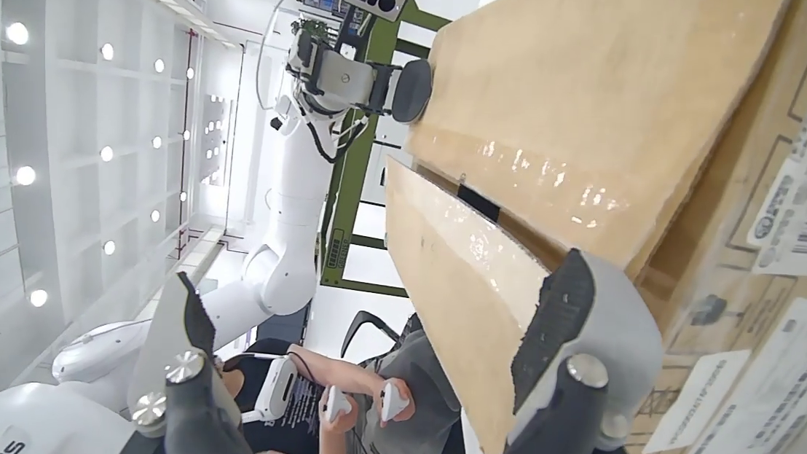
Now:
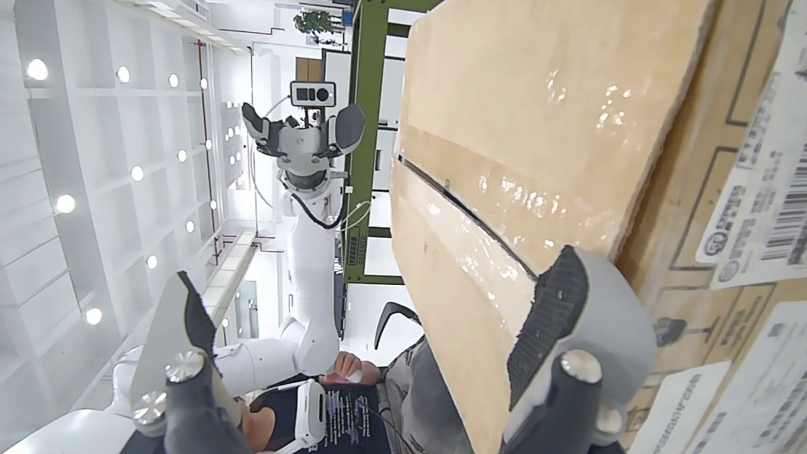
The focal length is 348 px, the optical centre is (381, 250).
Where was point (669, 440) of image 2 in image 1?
[686, 428]
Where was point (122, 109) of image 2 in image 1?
[101, 86]
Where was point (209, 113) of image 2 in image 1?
[191, 103]
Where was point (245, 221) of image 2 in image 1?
[215, 218]
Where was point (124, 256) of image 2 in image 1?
[80, 238]
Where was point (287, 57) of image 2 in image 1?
[279, 61]
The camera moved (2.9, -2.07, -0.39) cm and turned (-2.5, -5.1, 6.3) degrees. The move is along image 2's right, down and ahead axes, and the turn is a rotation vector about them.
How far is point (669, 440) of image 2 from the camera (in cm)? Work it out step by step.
In image 1: (686, 428)
Lens distortion: too large to triangulate
Depth by eye: about 11.8 cm
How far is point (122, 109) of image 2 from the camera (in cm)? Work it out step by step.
In image 1: (101, 86)
Lens distortion: too large to triangulate
Depth by eye: about 464.3 cm
